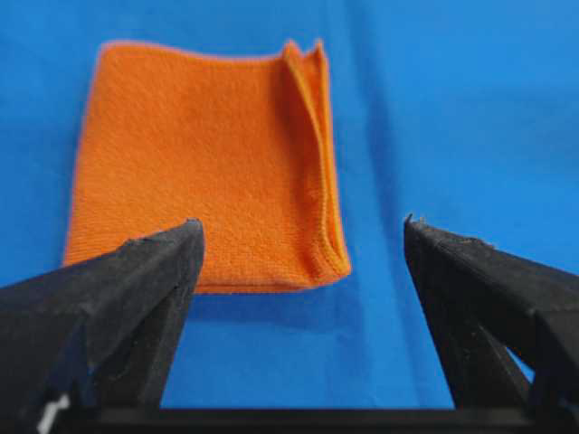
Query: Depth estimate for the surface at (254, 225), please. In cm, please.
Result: 31.5 cm
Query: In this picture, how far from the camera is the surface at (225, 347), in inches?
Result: 11.6 in
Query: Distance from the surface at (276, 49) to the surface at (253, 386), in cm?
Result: 21.0 cm
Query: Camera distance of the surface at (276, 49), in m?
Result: 0.371 m
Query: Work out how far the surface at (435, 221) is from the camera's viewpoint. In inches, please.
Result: 12.8 in
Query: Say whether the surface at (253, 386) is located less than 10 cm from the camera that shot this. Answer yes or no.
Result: no
